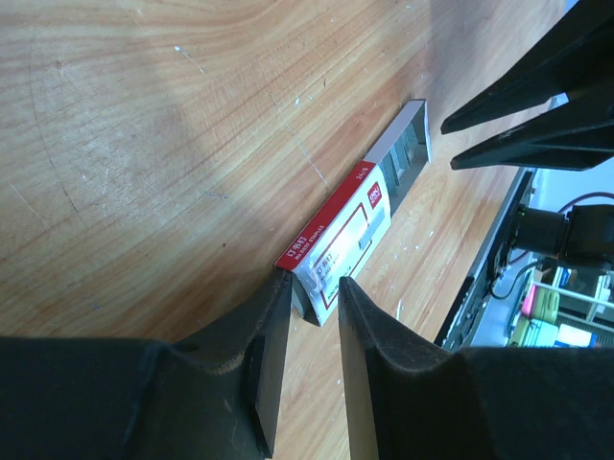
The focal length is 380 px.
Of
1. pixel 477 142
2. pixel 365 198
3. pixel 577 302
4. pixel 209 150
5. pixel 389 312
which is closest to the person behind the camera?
pixel 209 150

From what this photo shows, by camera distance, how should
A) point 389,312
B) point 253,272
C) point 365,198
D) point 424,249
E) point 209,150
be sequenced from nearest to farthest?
point 209,150 → point 253,272 → point 365,198 → point 389,312 → point 424,249

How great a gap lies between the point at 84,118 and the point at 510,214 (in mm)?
544

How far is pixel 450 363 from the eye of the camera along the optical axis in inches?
1.38

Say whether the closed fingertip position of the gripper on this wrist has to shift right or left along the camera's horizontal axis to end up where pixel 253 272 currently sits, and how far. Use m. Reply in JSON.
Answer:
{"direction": "left", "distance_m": 0.021}

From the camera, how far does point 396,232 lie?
0.235 meters

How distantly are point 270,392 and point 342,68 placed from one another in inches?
4.86

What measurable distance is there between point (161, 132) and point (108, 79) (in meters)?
0.017

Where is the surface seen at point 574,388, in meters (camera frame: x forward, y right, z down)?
(0.032, 0.022, 0.013)

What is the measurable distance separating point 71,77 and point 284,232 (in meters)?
0.086

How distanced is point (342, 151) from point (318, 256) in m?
0.050

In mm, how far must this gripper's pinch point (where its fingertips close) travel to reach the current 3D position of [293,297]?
14

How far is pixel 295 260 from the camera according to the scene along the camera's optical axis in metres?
0.144

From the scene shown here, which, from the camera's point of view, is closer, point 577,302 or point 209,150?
point 209,150

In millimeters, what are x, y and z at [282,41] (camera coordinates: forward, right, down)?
(123, -10, -64)

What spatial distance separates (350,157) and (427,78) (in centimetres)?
8.7

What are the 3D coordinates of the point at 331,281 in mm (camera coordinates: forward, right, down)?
(160, 8, 20)

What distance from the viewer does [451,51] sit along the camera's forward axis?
9.35 inches

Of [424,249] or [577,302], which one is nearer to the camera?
[424,249]

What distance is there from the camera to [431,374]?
4.0cm

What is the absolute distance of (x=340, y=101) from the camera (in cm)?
15.6

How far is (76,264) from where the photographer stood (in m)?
0.088

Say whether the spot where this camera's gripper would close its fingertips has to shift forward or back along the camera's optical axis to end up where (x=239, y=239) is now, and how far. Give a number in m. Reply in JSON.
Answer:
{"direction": "back", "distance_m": 0.021}

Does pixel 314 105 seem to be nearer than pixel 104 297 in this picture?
No

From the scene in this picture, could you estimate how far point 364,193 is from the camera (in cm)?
16.6

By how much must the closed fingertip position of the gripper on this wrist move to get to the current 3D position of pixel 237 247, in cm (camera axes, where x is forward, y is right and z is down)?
(-2.1, -2.5, -1.4)

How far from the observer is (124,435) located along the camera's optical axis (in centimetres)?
3.2
